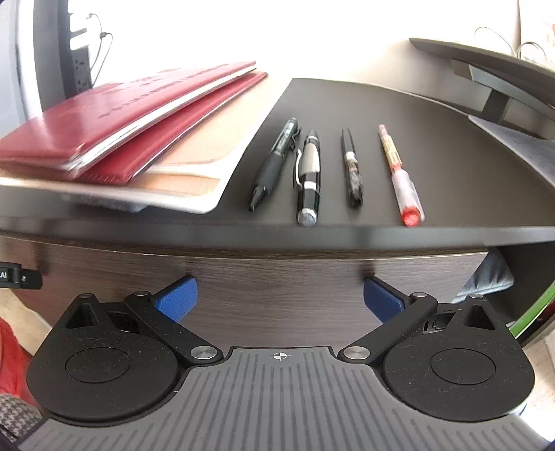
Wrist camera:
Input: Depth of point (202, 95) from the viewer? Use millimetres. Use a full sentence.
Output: The camera sees point (202, 95) at a depth of 133 millimetres.
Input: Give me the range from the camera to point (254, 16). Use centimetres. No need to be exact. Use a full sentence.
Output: Along the camera's viewing axis, point (254, 16) is 40 centimetres out.
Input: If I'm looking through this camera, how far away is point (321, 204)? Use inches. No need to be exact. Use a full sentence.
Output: In camera coordinates, point (321, 204) has a depth of 5 inches.
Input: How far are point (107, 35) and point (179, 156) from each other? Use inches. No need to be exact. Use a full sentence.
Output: Point (179, 156) lies at a distance from point (107, 35) of about 23 inches.
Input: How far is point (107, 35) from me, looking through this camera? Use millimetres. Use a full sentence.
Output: Looking through the camera, point (107, 35) is about 348 millimetres away.
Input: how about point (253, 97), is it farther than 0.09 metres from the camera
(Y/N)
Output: Y
